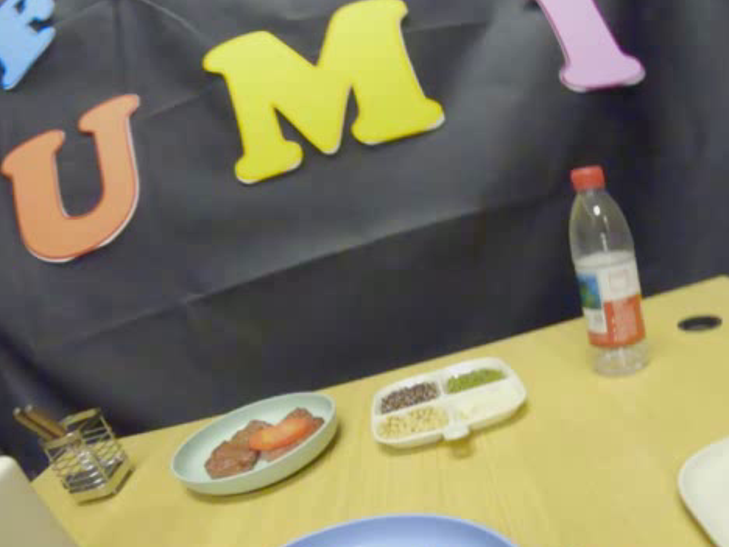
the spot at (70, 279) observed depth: 82 centimetres
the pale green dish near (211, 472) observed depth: 47 centimetres
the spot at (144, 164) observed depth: 81 centimetres
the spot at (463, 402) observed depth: 49 centimetres
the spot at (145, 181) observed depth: 81 centimetres
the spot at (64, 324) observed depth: 82 centimetres
